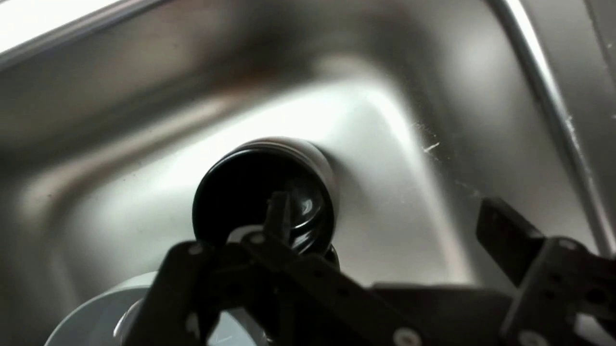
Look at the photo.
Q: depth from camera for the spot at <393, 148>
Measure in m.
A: Its depth is about 0.310m.
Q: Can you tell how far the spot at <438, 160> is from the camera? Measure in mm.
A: Its depth is about 310mm.
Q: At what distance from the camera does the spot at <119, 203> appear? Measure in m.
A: The spot at <119, 203> sits about 0.321m away.
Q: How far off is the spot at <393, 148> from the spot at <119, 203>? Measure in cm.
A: Estimated: 25.3cm.
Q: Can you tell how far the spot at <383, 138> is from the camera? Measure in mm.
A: The camera is 310mm from the spot at <383, 138>.
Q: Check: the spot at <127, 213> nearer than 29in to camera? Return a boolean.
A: true
